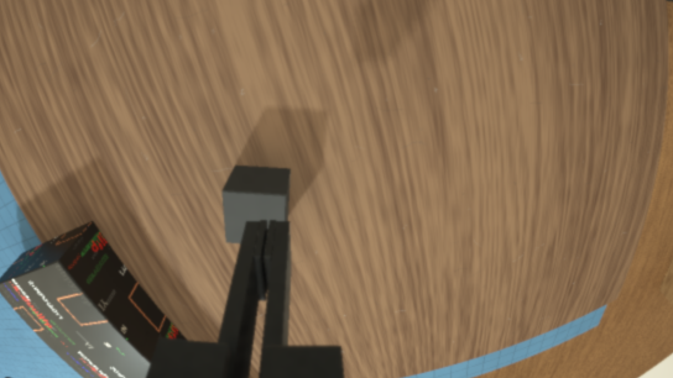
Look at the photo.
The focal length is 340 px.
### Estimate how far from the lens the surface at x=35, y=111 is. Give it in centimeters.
12.0 centimeters

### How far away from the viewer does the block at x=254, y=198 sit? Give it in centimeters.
12.4 centimeters

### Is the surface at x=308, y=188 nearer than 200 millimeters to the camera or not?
yep

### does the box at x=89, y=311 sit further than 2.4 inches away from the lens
yep

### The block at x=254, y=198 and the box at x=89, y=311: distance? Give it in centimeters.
11.7 centimeters

